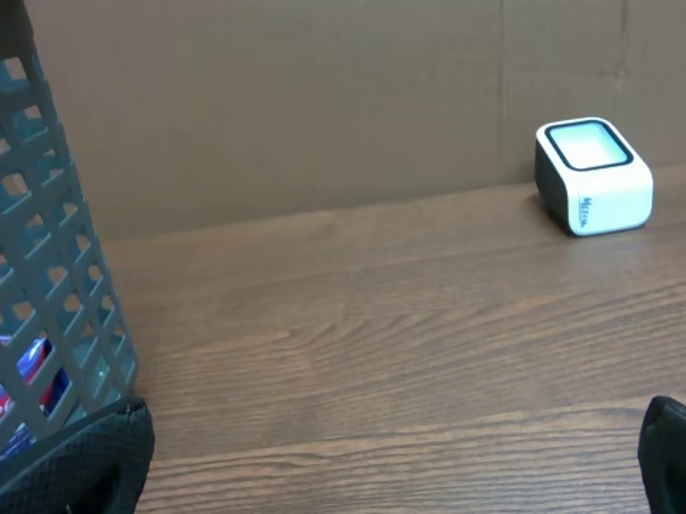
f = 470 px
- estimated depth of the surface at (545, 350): 33.5 cm
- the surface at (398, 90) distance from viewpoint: 57.0 cm
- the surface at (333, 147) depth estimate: 60.8 cm
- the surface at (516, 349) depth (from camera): 34.3 cm
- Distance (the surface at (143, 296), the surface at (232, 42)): 30.9 cm
